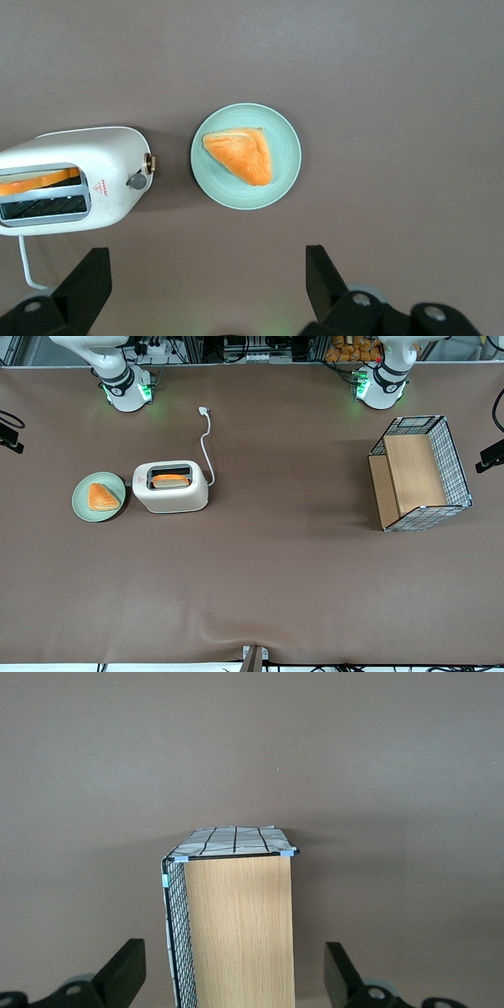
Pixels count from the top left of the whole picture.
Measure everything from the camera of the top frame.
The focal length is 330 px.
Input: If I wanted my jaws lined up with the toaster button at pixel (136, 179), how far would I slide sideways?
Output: Left 13.1 cm.
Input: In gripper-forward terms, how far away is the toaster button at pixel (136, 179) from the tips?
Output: 32.3 cm.
